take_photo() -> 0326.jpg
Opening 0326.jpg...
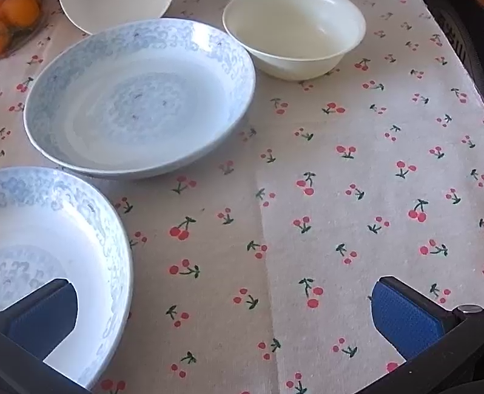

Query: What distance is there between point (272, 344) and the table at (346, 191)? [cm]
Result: Looks like 11.4 cm.
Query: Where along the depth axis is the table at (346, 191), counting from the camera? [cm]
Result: It's about 29.5 cm away.
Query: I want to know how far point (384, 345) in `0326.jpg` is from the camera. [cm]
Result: 23.1 cm from the camera.
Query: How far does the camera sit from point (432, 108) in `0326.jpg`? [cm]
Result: Looks like 33.5 cm.
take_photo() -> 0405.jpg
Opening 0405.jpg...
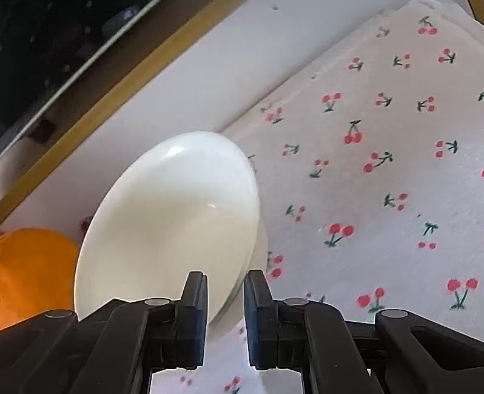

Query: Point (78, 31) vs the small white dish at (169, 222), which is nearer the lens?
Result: The small white dish at (169, 222) is nearer the lens.
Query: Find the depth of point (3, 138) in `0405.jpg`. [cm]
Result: Approximately 28.3 cm.
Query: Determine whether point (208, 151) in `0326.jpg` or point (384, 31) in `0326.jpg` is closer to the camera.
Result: Should be point (208, 151) in `0326.jpg`.
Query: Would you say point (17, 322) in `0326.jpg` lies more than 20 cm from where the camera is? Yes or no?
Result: no
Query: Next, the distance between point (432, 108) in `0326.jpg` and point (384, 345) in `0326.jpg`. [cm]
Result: That's roughly 19.8 cm.
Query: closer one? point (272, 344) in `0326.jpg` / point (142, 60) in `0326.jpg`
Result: Point (272, 344) in `0326.jpg` sits closer.
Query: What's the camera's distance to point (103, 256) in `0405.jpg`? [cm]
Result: 19.7 cm from the camera.
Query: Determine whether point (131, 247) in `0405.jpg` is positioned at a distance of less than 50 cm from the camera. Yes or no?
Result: yes
